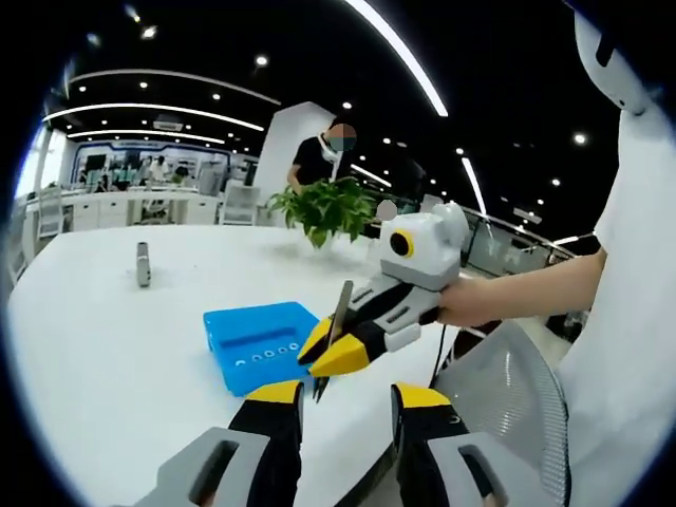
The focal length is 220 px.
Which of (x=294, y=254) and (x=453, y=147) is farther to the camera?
(x=453, y=147)

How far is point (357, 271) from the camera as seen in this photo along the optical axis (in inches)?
33.09

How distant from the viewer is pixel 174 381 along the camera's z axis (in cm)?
18.5

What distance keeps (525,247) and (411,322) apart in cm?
526.8

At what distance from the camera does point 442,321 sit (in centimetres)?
24.6

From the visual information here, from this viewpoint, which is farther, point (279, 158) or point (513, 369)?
point (279, 158)

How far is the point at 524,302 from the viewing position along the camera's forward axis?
0.197 metres

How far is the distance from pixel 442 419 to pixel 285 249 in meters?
0.870

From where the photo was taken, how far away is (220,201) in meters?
2.349

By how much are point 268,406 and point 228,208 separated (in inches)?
119.66

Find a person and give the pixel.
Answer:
[333,158]

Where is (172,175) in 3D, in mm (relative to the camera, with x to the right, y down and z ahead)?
(-3899, -2205, 3354)

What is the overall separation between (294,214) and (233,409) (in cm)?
68.3

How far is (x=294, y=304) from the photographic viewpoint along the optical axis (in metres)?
0.366

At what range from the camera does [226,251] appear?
659 millimetres

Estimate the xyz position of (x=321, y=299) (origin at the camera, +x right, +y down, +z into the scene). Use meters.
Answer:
(-0.069, 0.056, 0.535)

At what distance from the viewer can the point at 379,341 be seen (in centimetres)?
17.2

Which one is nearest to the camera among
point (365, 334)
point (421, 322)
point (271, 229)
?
point (365, 334)
